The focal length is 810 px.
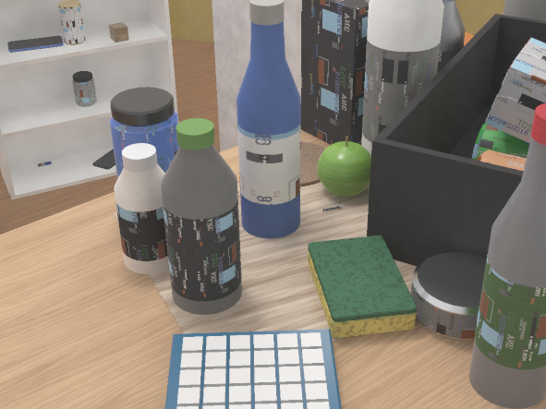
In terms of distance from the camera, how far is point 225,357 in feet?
2.07

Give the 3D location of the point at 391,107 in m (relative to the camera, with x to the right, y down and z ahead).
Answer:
(0.124, -0.102, 0.847)

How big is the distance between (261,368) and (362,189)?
28.8cm

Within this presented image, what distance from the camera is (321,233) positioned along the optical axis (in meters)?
0.81

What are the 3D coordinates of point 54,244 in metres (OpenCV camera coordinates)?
(-0.217, 0.039, 0.799)

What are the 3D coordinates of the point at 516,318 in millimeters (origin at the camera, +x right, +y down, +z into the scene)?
(170, 79, 563)

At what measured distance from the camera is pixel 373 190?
0.74 m

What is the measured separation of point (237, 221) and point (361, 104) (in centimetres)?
30.1

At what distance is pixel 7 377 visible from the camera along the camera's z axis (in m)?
0.64

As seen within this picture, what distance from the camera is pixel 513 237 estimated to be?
21.26 inches

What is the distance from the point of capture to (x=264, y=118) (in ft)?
2.39

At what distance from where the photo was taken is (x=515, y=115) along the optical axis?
2.540 ft

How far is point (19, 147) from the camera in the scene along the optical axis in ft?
8.65

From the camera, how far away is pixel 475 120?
3.300 ft
